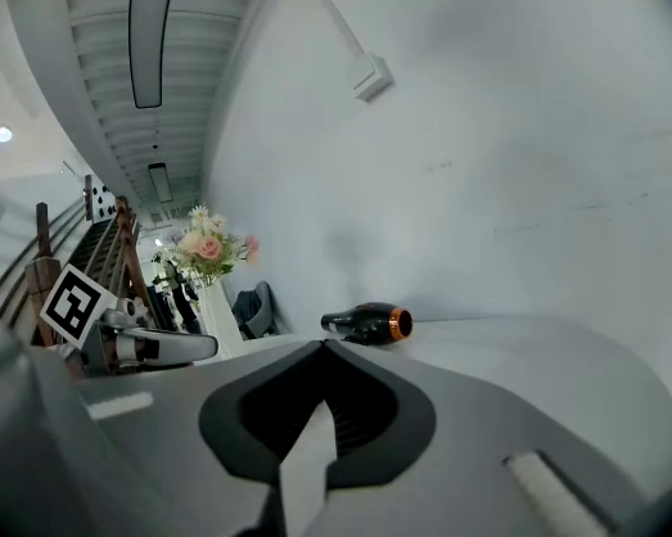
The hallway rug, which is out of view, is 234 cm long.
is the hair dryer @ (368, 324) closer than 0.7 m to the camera Yes.
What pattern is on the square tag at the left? It has a blocky black-and-white marker pattern with a white border.
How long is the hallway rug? The hallway rug is 234 cm long.
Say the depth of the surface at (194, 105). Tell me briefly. Relative to the camera, the surface at (194, 105) sits at a depth of 1.23 m.
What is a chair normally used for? Sitting on
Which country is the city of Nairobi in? Kenya
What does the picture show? A fisheye view from a gripper shows a black and orange object lying on a pale surface by a white wall, with flowers, a railing and robotic equipment to the left.
